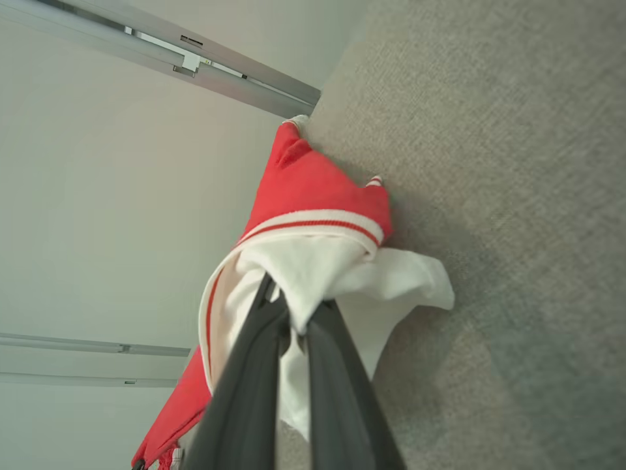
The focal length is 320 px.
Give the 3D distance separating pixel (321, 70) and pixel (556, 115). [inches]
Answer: 19.3 in
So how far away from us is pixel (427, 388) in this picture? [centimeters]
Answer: 14.2 cm
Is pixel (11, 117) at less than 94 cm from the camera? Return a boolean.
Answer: true
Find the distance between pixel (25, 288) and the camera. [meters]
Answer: 0.683 m
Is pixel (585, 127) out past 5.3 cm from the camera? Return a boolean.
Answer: true
